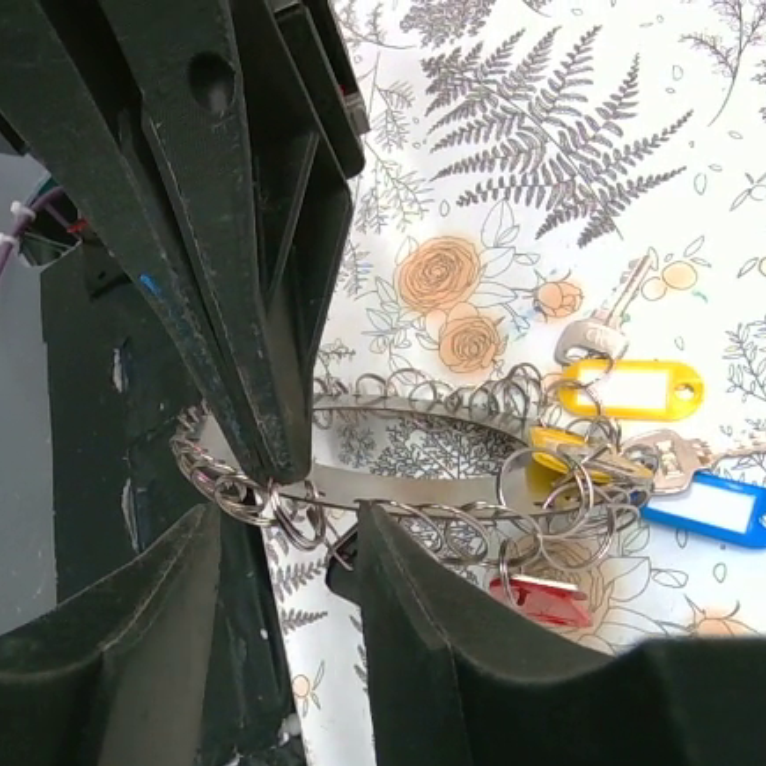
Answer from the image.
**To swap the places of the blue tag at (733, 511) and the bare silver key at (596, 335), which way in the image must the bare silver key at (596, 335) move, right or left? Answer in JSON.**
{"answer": "right"}

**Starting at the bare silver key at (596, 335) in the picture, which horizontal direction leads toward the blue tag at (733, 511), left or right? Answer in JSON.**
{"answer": "right"}

